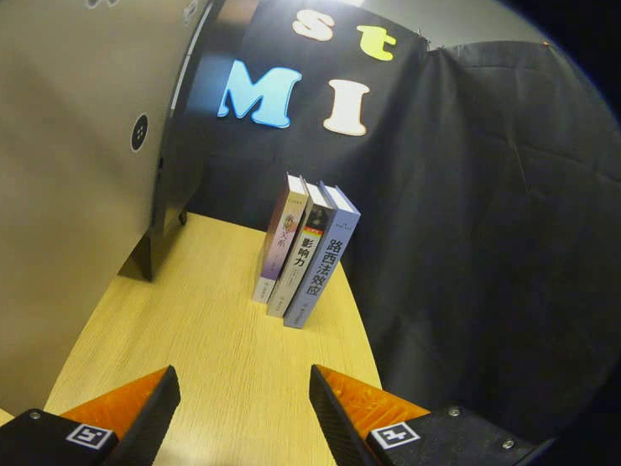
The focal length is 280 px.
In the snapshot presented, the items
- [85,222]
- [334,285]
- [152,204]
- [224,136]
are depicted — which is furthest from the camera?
[224,136]

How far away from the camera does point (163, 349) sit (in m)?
0.277

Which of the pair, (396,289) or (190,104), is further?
(396,289)

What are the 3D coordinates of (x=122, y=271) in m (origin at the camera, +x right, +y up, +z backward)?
(-0.317, -0.072, -0.370)

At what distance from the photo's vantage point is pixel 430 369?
66.2cm

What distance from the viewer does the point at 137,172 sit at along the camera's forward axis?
22.7cm

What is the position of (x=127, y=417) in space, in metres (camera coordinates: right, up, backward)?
(-0.066, -0.083, -0.062)

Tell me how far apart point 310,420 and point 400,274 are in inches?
24.45

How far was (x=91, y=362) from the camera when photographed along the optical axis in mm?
204

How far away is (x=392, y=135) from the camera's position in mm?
937

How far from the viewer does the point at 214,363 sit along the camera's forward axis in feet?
0.966

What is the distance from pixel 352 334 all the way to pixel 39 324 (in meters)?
0.459

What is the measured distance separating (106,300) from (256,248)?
347 millimetres

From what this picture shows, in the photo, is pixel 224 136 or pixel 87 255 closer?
pixel 87 255

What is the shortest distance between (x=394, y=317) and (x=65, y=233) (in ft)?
2.777

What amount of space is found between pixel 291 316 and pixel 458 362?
0.595 m

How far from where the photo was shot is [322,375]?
12.4cm

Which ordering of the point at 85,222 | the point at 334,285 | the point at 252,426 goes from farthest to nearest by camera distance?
the point at 334,285
the point at 252,426
the point at 85,222

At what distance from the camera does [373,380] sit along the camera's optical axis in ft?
1.186

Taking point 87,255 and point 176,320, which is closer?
point 87,255

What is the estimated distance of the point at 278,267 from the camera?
0.420 m

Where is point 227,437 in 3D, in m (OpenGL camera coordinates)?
(-0.073, -0.256, -0.203)

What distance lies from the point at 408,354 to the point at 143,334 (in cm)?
74.3
